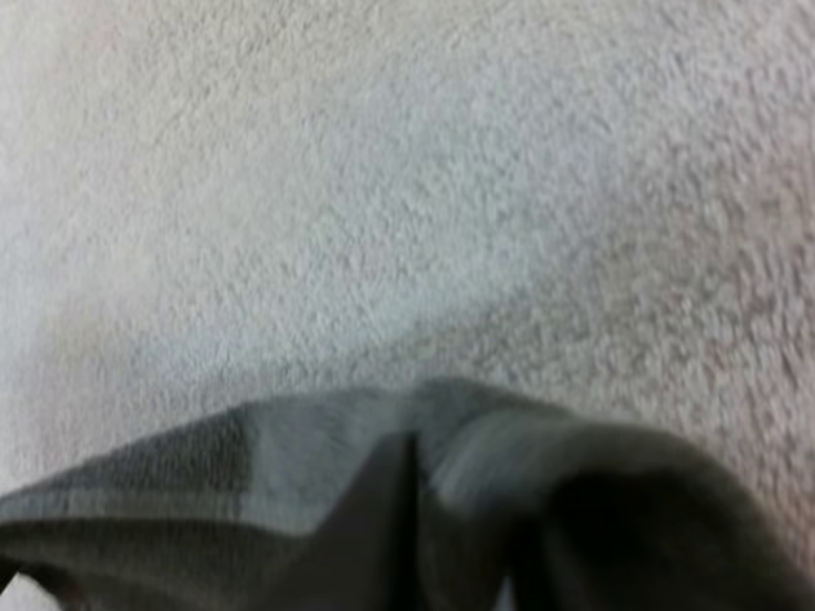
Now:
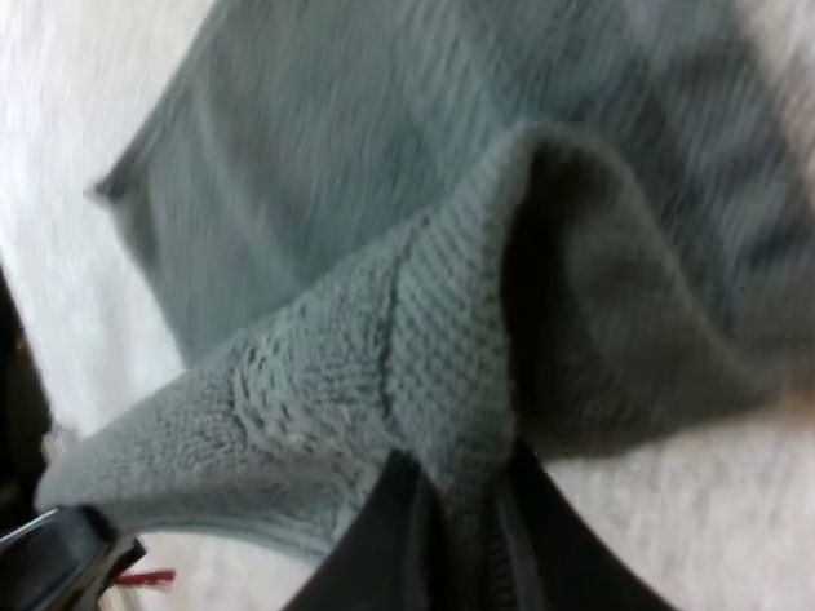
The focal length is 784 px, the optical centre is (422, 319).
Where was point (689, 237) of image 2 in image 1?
out of view
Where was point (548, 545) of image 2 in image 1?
on the gripper
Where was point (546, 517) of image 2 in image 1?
on the gripper
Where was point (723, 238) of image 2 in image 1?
out of view
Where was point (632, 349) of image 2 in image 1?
out of view
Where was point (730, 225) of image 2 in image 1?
out of view
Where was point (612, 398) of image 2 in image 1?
out of view
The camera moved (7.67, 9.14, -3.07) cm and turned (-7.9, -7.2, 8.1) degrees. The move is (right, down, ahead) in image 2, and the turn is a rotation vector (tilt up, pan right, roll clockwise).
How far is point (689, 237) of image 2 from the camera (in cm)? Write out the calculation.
Match in image 1: out of view, so can't triangulate
Depth by eye ~ 14.2 cm
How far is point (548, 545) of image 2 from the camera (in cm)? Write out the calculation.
Match in image 1: it moves with the camera, so can't triangulate
Depth by eye ~ 8.3 cm
